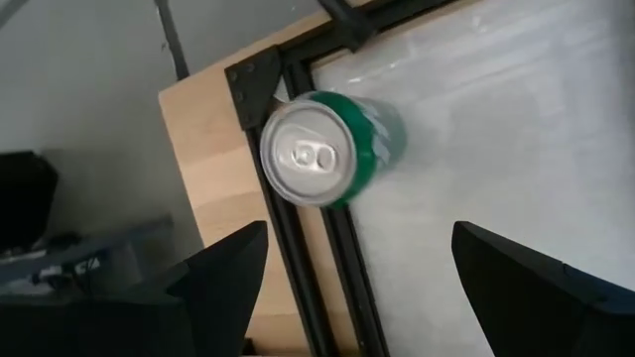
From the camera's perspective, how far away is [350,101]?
0.183 m

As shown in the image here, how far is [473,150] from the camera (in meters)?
0.252

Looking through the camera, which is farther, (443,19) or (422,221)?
(422,221)

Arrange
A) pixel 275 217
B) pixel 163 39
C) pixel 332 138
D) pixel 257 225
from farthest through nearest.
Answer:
pixel 163 39 > pixel 275 217 > pixel 332 138 > pixel 257 225

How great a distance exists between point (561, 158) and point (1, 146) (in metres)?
2.595

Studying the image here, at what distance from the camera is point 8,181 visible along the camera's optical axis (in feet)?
5.124

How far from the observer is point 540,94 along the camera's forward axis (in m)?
0.228

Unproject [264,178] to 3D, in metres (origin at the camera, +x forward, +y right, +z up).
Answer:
(0.316, -0.055, 0.004)

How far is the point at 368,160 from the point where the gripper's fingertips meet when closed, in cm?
7.3

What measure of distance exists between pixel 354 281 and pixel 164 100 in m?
0.291

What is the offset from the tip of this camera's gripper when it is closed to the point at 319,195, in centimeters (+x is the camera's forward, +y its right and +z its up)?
(6.5, -1.0, 1.1)

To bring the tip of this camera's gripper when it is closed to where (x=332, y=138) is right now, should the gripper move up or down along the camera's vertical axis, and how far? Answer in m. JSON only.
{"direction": "up", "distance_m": 0.042}

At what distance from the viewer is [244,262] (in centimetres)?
8.8

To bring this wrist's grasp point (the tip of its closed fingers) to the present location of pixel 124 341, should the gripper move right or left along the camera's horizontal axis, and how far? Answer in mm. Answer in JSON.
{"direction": "left", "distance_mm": 38}

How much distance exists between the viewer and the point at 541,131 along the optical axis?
232mm

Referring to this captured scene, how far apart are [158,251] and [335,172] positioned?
58.35 inches

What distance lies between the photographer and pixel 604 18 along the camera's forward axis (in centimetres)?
20.7

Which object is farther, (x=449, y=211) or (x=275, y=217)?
(x=275, y=217)

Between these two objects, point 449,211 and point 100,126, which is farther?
point 100,126

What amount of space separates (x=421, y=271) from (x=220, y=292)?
24.7 centimetres

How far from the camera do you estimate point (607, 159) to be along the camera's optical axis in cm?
21.9

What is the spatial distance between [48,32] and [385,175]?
6.342ft

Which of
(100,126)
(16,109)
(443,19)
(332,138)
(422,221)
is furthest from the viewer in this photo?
(16,109)

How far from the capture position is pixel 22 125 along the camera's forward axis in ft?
5.643

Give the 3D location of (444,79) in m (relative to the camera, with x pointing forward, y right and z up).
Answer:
(0.252, 0.097, 0.080)

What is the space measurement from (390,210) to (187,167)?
23.7 centimetres

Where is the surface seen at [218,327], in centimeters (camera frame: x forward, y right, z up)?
(7.4, -2.4, -3.4)
